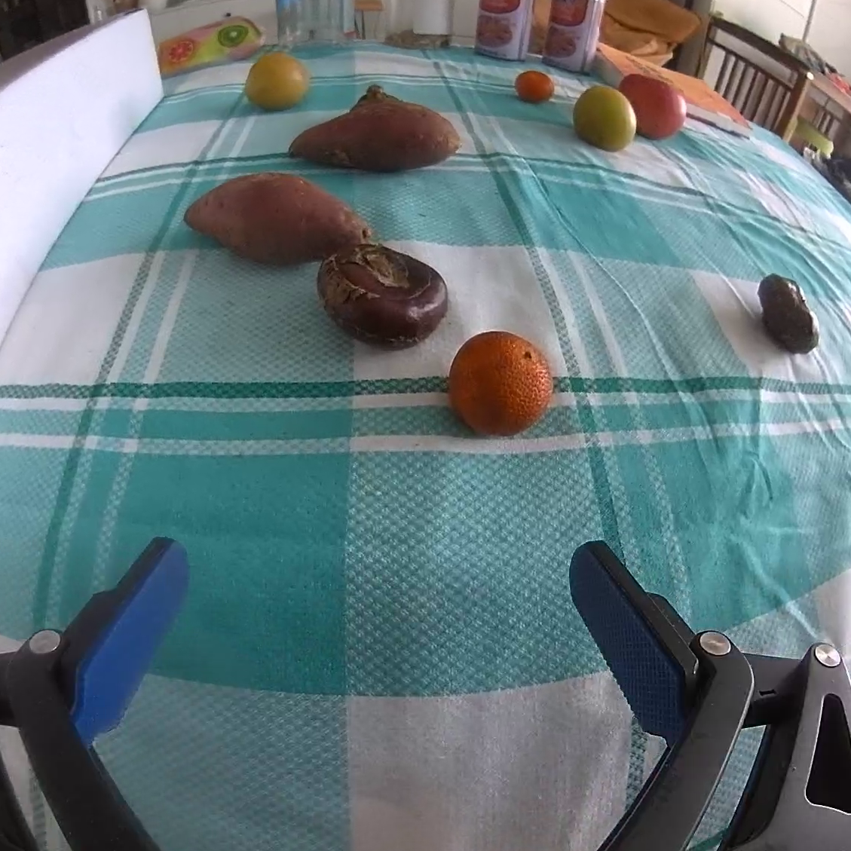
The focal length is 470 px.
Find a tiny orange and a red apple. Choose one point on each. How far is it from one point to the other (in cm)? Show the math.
Tiny orange: at (501, 385), depth ≈ 12.9 cm
Red apple: at (660, 110), depth ≈ 27.8 cm
Offset across the image ≈ 32.0 cm
Depth offset = 27.8 - 12.9 = 14.9 cm
Straight-line distance = √(offset across the image² + depth offset²) = √(32.0² + 14.9²) = 35.3 cm
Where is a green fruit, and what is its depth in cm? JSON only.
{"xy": [606, 120], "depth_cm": 25.7}
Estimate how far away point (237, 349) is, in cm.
16.6
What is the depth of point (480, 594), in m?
0.118
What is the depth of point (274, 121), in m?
0.282
